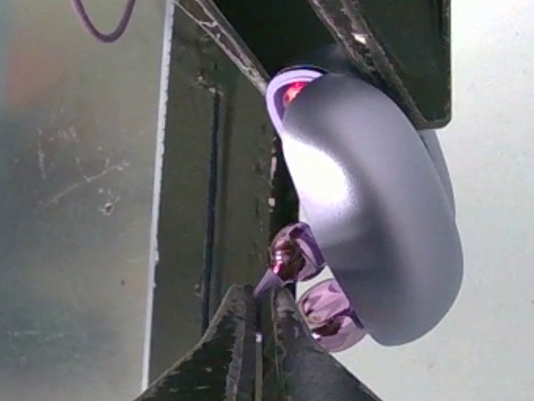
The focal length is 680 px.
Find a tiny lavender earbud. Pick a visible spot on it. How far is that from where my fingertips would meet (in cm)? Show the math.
Where the fingertips would meet: at (262, 301), depth ≈ 14.9 cm
Tiny lavender earbud: at (325, 305), depth ≈ 15.1 cm
Forward = object depth - fingertip depth = 15.1 - 14.9 = 0.2 cm
Right of the fingertips ≈ 1.4 cm
Down from the fingertips ≈ 0.1 cm
Distance = √(forward² + right² + down²) = √(0.2² + 1.4² + 0.1²) = 1.4 cm
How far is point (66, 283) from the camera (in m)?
0.63
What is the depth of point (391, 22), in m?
0.14
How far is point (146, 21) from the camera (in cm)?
59.1
